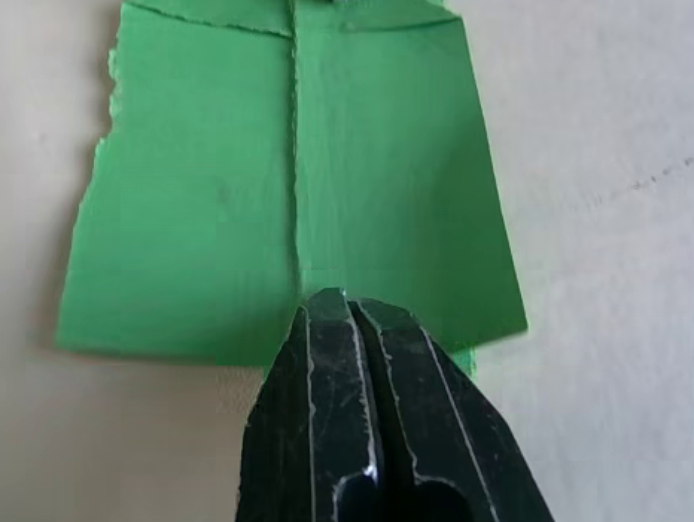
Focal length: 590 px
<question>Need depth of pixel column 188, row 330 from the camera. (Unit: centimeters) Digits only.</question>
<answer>10.2</answer>
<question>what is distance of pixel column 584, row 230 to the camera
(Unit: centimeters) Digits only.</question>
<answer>12.0</answer>
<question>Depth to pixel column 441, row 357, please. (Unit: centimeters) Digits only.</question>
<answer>7.6</answer>
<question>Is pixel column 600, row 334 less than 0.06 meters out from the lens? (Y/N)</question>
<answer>N</answer>
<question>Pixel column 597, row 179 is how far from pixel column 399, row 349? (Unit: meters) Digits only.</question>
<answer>0.073</answer>
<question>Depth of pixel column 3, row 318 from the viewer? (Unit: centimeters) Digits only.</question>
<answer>10.3</answer>
